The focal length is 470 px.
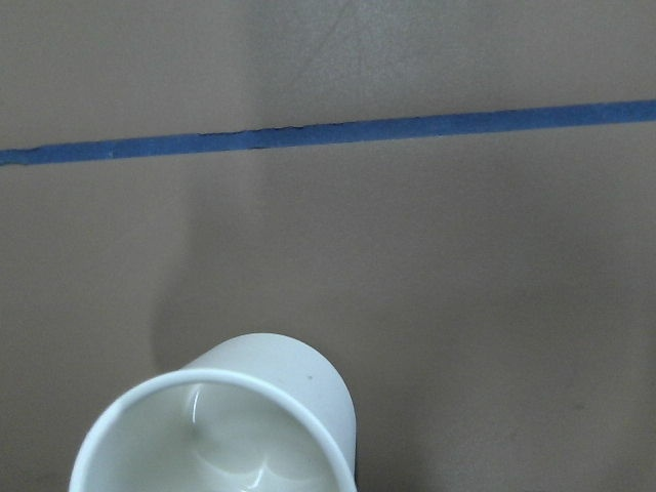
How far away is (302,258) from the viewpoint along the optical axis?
236 mm

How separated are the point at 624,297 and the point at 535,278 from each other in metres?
0.042

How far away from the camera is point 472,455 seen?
0.230m

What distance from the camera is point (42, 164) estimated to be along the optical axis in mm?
247

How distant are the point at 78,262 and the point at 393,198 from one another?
6.50 inches

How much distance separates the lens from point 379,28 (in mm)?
231

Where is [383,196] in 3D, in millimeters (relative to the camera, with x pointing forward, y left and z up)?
(232, -27, 24)

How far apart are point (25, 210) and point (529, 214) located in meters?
0.256

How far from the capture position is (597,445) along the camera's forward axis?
22.5cm

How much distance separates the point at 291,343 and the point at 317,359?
0.014 m

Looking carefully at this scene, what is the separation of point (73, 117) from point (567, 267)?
0.258 m

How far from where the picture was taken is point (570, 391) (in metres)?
0.226

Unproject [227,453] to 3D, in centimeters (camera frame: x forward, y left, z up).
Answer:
(23.8, 5.1, -10.5)

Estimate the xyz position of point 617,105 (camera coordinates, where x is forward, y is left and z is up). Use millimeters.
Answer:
(222, -135, 65)

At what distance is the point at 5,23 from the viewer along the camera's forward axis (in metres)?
0.247

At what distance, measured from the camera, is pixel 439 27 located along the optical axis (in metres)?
0.228

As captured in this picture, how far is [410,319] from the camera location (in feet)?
0.761

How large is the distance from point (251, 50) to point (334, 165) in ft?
0.233
